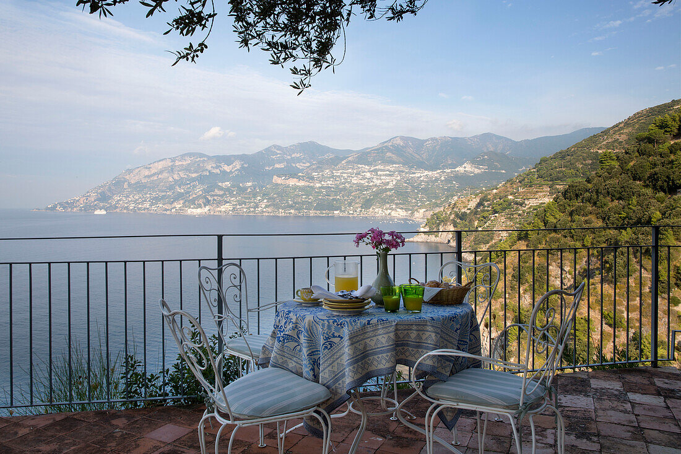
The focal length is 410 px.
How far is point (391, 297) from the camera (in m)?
1.919
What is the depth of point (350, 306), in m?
1.869
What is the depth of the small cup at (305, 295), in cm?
208.6
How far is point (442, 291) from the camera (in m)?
2.082
